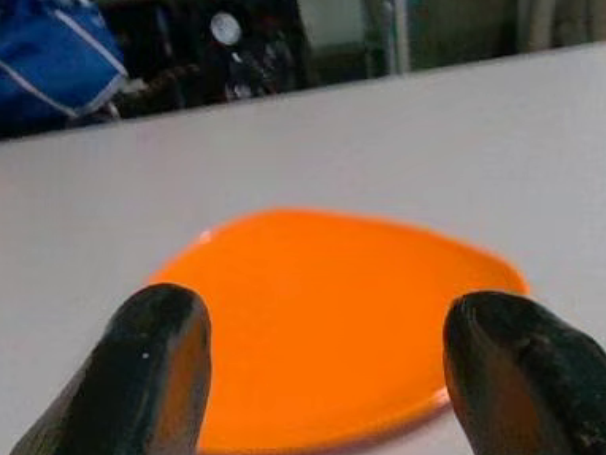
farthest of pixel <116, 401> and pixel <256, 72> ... Pixel <256, 72>
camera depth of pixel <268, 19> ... 113.7 cm
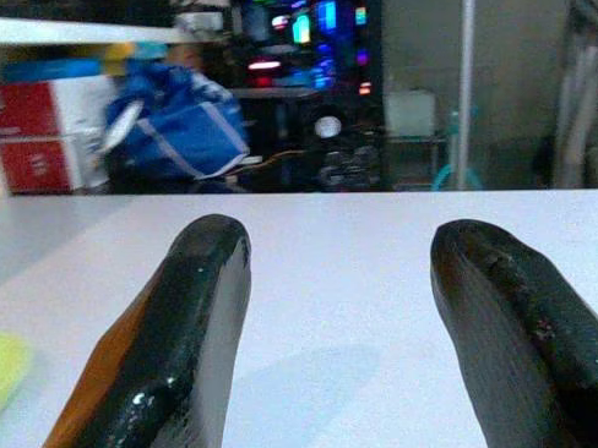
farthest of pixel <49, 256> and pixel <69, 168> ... Pixel <69, 168>
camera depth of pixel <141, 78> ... 91.6 cm
